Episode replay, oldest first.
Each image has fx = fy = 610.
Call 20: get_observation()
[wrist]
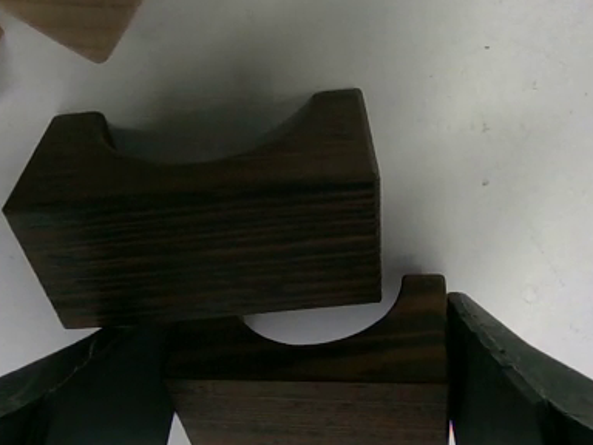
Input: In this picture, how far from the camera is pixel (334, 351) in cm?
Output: I'd say 12.4 cm.
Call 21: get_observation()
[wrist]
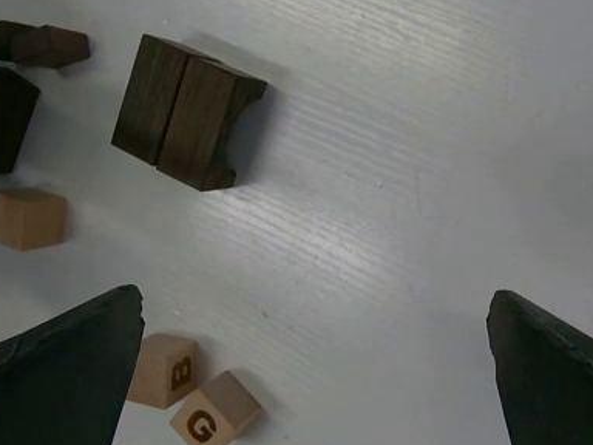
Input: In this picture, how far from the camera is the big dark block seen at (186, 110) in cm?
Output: Estimated at 29.8 cm.
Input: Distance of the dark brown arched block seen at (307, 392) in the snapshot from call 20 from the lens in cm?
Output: Its depth is about 12.1 cm.
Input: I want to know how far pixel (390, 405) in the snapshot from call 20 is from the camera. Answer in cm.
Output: 12.1 cm or so.
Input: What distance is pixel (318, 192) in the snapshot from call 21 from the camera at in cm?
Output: About 30.5 cm from the camera.
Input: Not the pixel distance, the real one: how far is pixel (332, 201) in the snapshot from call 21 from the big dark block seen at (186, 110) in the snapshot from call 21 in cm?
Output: I'd say 8.4 cm.
